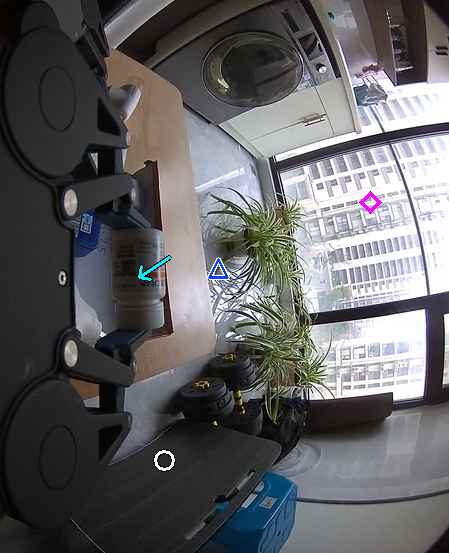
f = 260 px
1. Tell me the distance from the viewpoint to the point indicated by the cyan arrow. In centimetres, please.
Approximately 11.4cm
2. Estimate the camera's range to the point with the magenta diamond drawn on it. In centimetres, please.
Approximately 143.3cm
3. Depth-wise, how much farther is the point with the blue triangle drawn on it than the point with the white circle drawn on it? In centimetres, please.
Approximately 54.5cm
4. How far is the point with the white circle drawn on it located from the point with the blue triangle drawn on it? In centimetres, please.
Approximately 78.3cm
